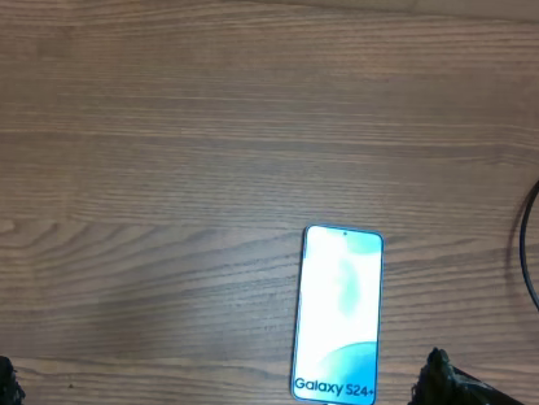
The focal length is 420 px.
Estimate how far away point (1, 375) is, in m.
0.089
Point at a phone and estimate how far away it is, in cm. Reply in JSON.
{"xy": [342, 262], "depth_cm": 39.3}
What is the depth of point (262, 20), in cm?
45.5
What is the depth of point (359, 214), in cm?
41.4
